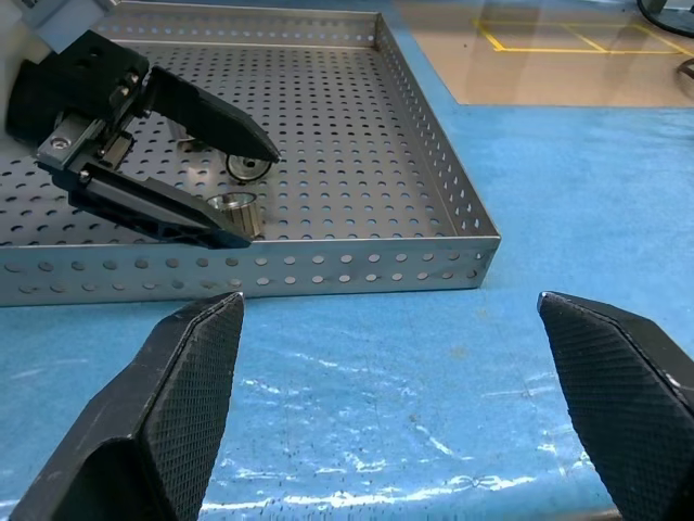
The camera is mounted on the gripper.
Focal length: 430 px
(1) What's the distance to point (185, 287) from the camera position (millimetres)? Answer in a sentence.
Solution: Relative to the camera, point (185, 287) sits at a depth of 212 mm.
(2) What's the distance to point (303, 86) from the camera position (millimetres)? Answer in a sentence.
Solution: Relative to the camera, point (303, 86) sits at a depth of 392 mm.
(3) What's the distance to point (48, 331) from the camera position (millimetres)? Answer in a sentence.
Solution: Relative to the camera, point (48, 331) sits at a depth of 196 mm.
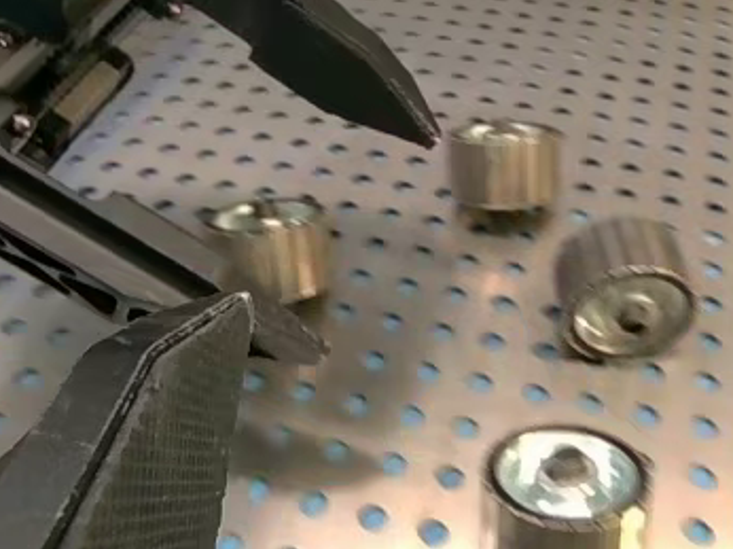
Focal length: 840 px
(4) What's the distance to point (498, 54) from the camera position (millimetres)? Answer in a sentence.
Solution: Relative to the camera, point (498, 54) sits at a depth of 341 mm.
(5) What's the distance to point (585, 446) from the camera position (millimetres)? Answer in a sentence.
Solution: Relative to the camera, point (585, 446) sits at a depth of 182 mm.
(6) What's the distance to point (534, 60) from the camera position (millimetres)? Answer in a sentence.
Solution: Relative to the camera, point (534, 60) sits at a depth of 334 mm.
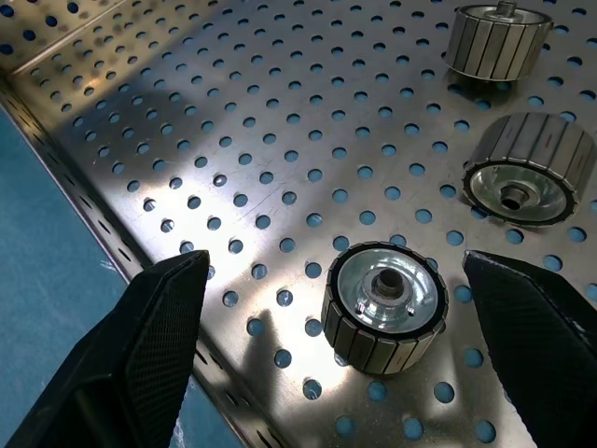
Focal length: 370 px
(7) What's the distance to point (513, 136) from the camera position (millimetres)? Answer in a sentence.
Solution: Relative to the camera, point (513, 136) sits at a depth of 135 mm.
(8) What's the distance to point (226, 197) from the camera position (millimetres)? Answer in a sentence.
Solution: Relative to the camera, point (226, 197) sits at a depth of 164 mm.
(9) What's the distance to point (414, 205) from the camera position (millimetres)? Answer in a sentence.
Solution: Relative to the camera, point (414, 205) sits at a depth of 150 mm.
